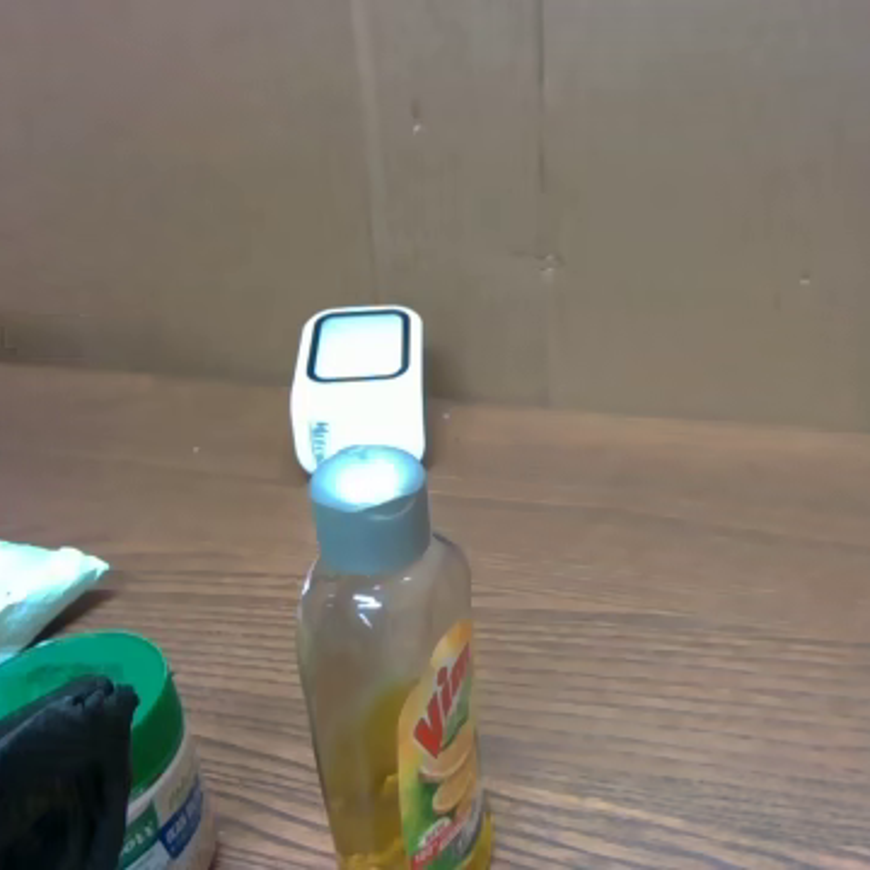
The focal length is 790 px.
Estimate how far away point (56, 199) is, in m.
0.72
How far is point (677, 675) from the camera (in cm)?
36.7
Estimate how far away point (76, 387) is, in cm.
72.9
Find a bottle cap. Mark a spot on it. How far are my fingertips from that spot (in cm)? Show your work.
Where the fingertips would meet: pixel (540, 719), depth ~ 9.5 cm
Bottle cap: pixel (368, 494), depth ~ 20.3 cm
Forward = object depth - fingertip depth = 20.3 - 9.5 = 10.8 cm
Right of the fingertips ~ -4.5 cm
Down from the fingertips ~ -1.8 cm
Straight-line distance = sqrt(forward**2 + right**2 + down**2) = sqrt(10.8**2 + (-4.5)**2 + (-1.8)**2) = 11.8 cm
